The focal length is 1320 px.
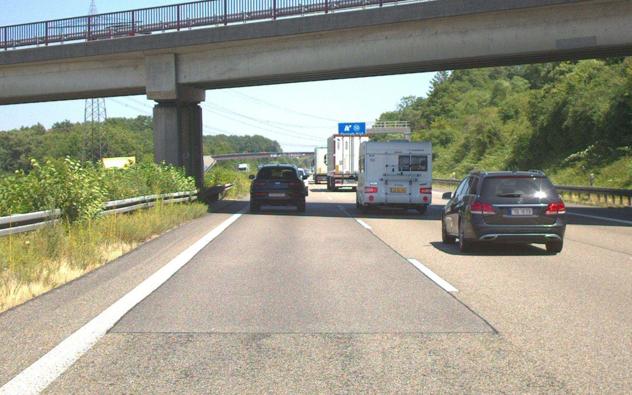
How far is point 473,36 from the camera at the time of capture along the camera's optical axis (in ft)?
132

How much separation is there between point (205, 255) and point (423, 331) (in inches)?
441

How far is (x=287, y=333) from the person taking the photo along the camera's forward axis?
1222cm

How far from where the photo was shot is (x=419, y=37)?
41722 millimetres

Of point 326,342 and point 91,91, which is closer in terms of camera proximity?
point 326,342

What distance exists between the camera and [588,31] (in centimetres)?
3756

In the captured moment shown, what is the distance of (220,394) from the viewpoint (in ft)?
29.4

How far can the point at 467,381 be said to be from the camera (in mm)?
9519

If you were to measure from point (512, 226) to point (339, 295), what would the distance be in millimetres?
6692

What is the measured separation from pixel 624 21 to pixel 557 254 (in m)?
15.2

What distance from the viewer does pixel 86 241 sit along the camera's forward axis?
2214cm

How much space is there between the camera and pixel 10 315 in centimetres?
1374

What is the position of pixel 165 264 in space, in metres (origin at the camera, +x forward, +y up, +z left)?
(21.09, -1.06, 2.40)

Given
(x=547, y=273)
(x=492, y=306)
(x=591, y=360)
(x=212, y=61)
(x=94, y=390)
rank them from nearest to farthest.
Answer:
1. (x=94, y=390)
2. (x=591, y=360)
3. (x=492, y=306)
4. (x=547, y=273)
5. (x=212, y=61)

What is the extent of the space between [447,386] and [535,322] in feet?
13.9

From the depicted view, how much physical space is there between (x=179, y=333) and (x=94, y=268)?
7.68m

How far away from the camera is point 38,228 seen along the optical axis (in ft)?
72.6

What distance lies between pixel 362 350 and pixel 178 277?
761cm

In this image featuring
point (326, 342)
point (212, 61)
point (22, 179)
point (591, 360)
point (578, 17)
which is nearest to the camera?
point (591, 360)

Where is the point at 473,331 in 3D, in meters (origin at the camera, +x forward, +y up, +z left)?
(12.35, -1.24, -1.47)

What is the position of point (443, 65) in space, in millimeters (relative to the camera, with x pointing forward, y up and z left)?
(46964, 4672, -4548)

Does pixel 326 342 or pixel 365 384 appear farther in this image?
pixel 326 342

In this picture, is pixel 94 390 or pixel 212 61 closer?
pixel 94 390
